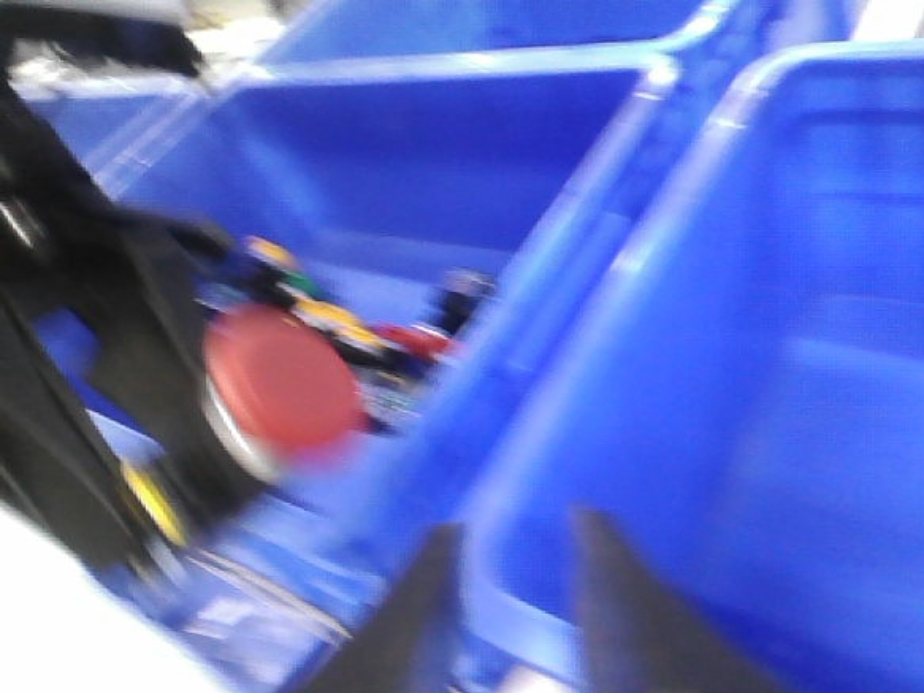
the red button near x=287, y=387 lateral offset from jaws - 5 centimeters to the left
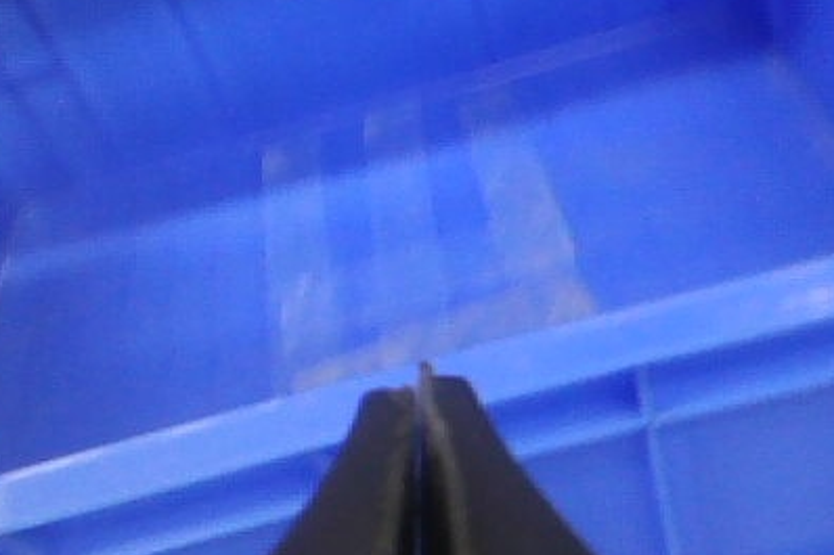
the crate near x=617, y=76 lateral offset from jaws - 10 centimeters to the right
